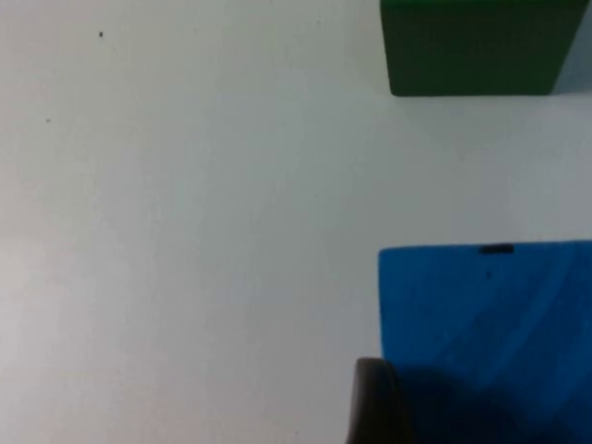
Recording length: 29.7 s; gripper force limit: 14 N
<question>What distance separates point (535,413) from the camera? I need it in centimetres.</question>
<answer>11.3 centimetres.</answer>
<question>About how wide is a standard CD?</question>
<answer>A standard CD is about 12 centimetres across.</answer>
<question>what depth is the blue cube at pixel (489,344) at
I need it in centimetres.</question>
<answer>11.9 centimetres.</answer>
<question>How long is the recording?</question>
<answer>The recording is 29.7 s long.</answer>
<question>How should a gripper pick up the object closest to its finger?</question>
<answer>Line the fingers up with opposite sides and close them gently before lifting.</answer>
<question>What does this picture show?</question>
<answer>A pale, lightly speckled surface with a dark green boxy object at the top right, a blue squarish object at the lower right, and a dark gripper finger at the bottom edge.</answer>
